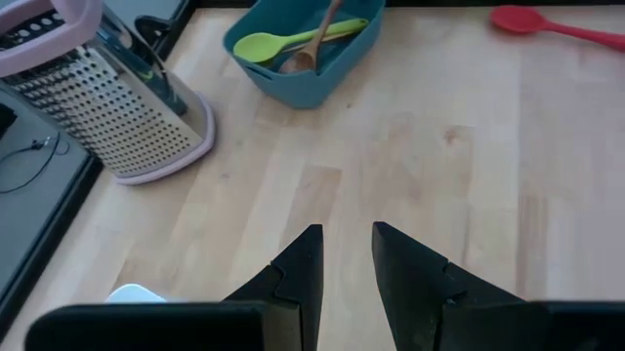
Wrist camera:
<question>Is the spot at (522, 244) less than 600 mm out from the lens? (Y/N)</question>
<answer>Y.</answer>
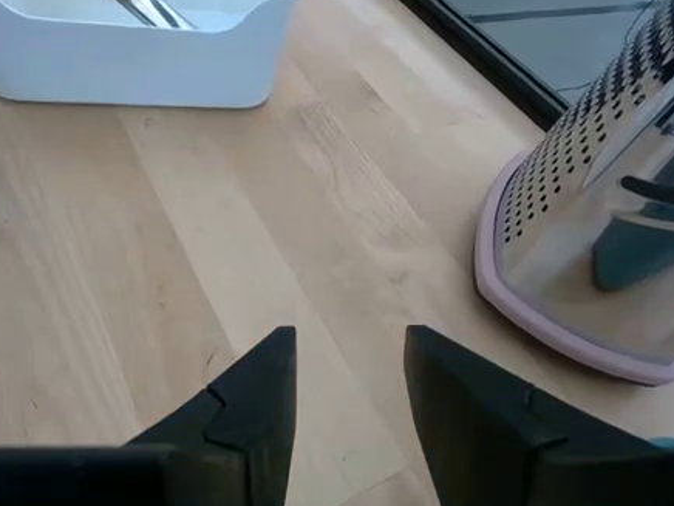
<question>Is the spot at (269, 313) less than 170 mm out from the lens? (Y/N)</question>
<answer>N.</answer>
